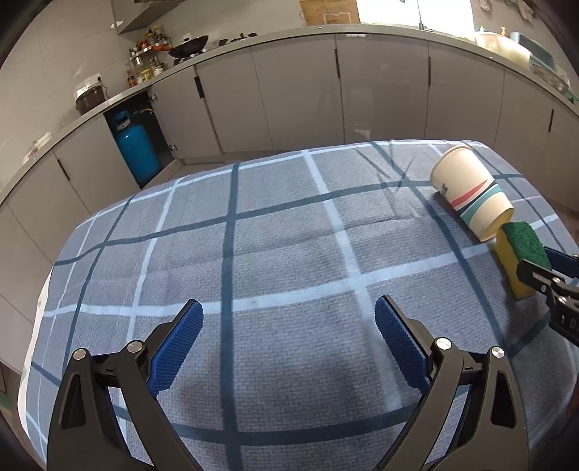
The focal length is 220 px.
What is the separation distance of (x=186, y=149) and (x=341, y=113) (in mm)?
1136

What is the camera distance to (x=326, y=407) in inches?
4.19

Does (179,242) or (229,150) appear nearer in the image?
(179,242)

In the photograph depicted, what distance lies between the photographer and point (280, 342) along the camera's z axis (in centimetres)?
14.3

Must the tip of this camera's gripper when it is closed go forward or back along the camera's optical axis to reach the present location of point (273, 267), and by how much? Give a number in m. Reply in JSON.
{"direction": "forward", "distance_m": 0.056}

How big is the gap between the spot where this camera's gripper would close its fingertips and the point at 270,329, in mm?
39

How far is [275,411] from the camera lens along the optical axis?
109 mm

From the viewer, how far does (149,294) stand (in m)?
0.186

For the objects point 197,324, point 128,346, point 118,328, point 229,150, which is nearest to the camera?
point 128,346

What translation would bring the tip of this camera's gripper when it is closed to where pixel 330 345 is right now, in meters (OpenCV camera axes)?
(0.030, 0.037, 0.004)

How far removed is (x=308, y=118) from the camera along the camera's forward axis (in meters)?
1.060

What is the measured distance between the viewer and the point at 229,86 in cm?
102.6

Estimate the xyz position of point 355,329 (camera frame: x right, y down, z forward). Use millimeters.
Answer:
(47, 63, 139)

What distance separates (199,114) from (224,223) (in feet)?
4.406

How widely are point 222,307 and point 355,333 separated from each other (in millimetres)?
104

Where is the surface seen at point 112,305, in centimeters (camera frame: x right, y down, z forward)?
(-19.0, 7.3, 17.9)

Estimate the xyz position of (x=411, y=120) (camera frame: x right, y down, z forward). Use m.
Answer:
(0.609, -0.571, 0.862)

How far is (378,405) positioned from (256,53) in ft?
4.224

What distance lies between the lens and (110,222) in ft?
0.950

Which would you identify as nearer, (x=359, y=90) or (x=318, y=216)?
(x=318, y=216)

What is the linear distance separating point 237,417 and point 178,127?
1.693m

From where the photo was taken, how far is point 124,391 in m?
0.042

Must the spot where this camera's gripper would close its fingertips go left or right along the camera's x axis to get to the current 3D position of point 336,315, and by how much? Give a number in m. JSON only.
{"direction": "right", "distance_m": 0.035}

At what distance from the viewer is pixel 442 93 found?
2.239 feet

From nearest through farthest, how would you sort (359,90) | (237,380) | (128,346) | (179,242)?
(128,346) → (237,380) → (179,242) → (359,90)

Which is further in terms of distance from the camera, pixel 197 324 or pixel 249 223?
pixel 249 223

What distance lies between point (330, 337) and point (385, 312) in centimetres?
5.5
